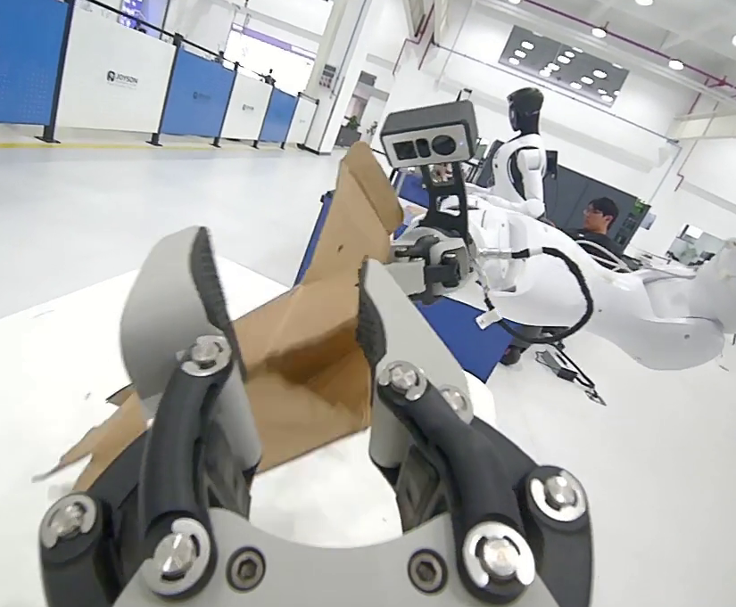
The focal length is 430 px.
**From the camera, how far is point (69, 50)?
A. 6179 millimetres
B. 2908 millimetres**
B

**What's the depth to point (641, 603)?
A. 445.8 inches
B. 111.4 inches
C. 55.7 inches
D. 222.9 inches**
C

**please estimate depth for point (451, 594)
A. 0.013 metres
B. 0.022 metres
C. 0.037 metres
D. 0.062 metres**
D

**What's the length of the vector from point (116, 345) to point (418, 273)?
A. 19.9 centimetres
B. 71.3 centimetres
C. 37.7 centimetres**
C

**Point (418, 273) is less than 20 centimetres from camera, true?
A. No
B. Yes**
A

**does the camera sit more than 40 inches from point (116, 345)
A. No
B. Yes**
A

